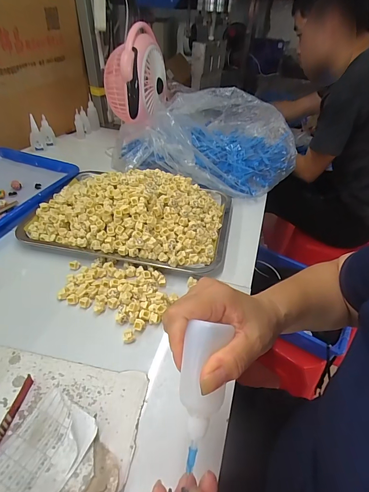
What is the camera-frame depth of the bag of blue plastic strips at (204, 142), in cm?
69.8
